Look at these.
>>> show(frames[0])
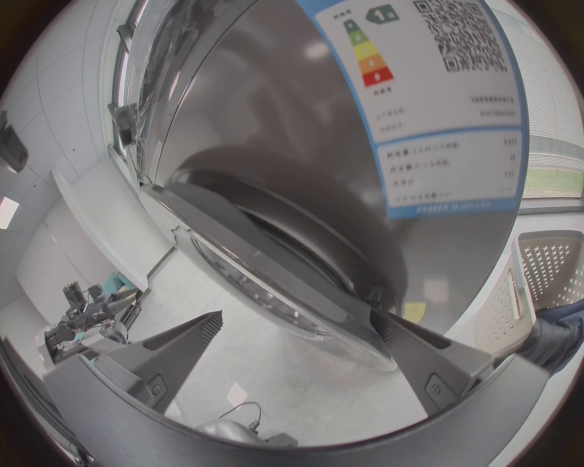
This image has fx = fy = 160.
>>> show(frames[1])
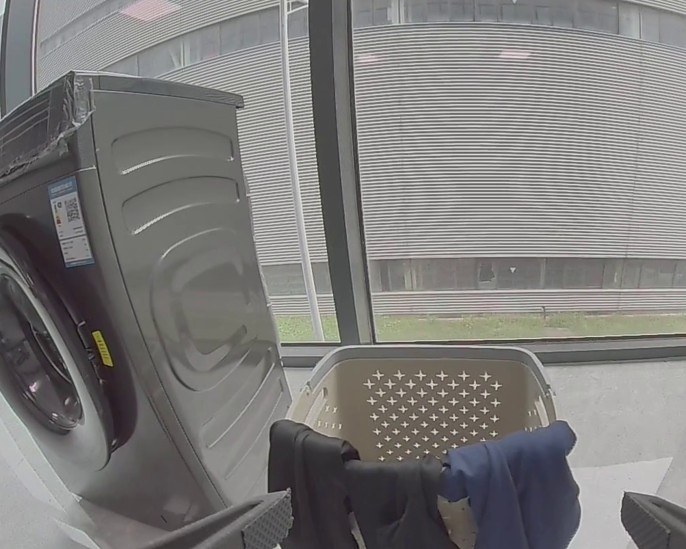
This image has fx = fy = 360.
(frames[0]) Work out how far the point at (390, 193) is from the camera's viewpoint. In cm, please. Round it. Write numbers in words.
Six centimetres

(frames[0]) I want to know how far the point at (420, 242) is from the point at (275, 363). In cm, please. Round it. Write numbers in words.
Seventy-four centimetres

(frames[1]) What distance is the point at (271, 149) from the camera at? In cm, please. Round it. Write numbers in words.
One hundred twelve centimetres

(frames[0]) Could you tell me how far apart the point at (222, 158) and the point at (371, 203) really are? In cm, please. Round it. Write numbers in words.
Ten centimetres

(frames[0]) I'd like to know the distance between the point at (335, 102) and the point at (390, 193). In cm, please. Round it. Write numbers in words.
Four centimetres

